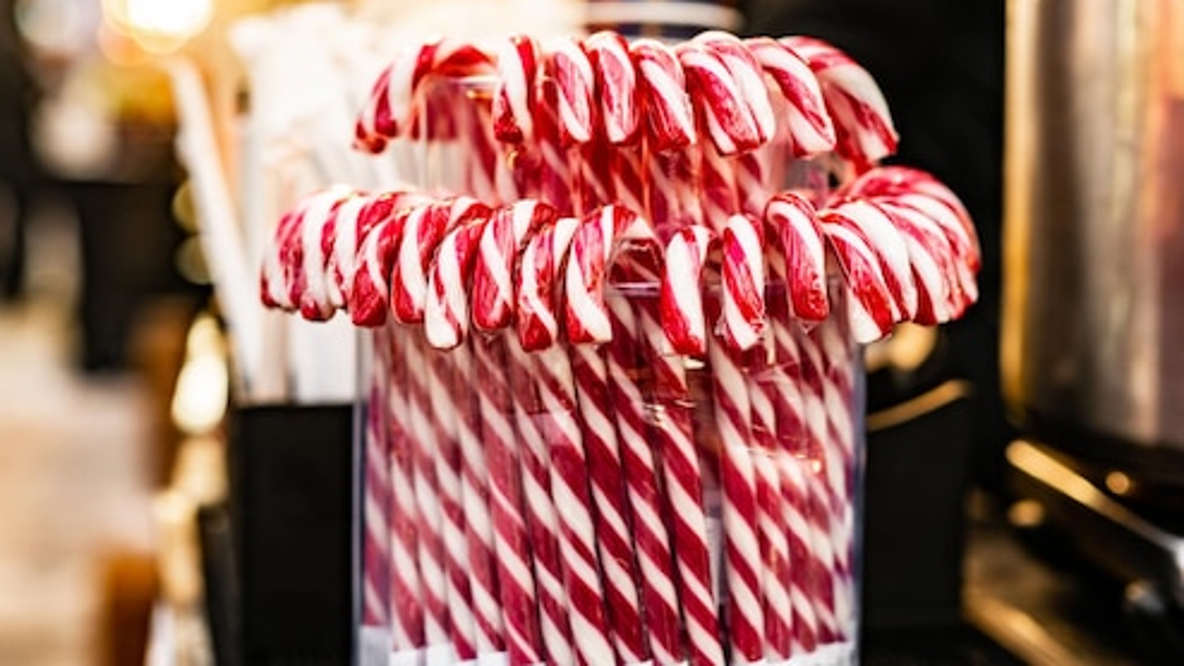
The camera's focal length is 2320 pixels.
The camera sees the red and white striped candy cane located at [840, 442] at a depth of 621 millimetres.
